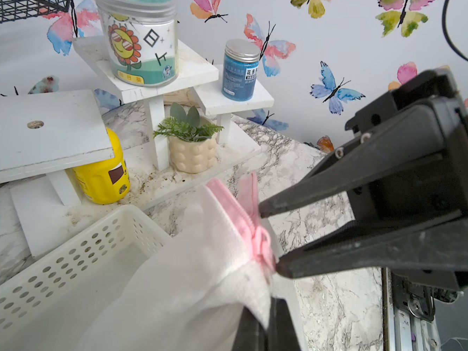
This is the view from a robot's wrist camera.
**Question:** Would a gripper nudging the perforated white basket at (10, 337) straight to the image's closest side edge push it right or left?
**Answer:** left

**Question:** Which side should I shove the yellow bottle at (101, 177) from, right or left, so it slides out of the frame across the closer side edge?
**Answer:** right

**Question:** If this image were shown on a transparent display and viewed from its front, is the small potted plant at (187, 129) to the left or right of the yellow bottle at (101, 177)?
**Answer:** right

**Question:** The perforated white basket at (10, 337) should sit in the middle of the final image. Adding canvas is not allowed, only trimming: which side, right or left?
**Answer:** right

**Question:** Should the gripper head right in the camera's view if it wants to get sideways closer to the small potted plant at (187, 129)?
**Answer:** no

